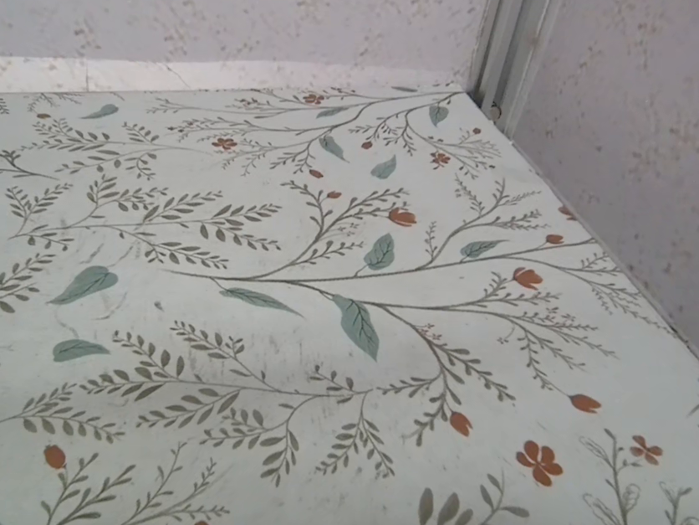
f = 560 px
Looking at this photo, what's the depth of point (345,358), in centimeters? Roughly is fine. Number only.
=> 24
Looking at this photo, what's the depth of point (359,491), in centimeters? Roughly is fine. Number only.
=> 20
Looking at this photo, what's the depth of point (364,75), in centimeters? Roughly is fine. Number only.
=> 50
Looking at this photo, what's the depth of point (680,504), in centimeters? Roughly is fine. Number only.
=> 22
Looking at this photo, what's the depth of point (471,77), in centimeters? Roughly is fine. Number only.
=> 52
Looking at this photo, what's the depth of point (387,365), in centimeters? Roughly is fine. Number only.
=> 24
